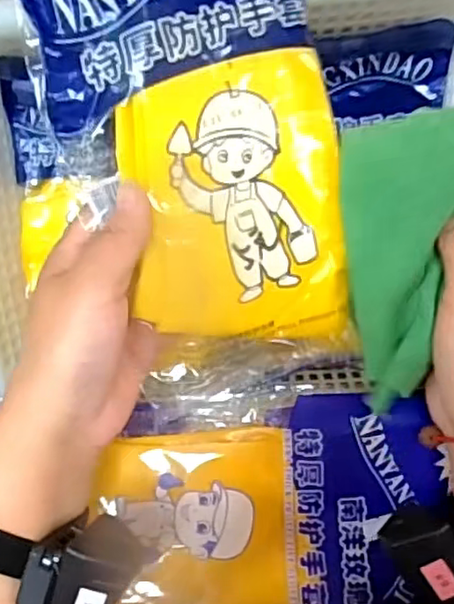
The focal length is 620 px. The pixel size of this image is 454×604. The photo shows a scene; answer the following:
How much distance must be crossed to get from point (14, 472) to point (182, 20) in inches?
8.08

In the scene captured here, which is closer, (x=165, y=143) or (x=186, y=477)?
(x=165, y=143)

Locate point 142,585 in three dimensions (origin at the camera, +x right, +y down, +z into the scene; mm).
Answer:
(-49, 165, 337)

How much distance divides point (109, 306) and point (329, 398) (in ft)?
0.504

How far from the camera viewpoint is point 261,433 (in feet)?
1.190

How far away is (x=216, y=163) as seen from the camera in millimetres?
295

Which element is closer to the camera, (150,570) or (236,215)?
(236,215)

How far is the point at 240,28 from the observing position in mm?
296

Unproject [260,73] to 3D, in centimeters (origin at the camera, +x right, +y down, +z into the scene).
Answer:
(1.4, -9.8, 29.9)

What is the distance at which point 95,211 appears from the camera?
29.7 centimetres

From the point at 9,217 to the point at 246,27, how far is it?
22.1cm

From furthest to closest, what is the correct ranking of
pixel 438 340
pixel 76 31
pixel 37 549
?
pixel 438 340 > pixel 76 31 > pixel 37 549

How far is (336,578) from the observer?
1.136 feet

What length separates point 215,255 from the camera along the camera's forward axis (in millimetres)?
305

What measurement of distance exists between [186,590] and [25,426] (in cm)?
15.4

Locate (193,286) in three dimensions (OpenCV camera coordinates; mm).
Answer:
(-17, -6, 309)

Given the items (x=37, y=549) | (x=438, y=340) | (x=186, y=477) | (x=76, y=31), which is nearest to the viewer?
(x=37, y=549)

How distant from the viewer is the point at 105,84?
0.288 metres

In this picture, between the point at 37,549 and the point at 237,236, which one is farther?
the point at 237,236

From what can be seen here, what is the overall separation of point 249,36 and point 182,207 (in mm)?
77

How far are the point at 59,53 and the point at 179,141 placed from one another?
6.0cm

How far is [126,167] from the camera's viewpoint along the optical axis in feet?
0.964

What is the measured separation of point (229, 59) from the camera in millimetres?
294
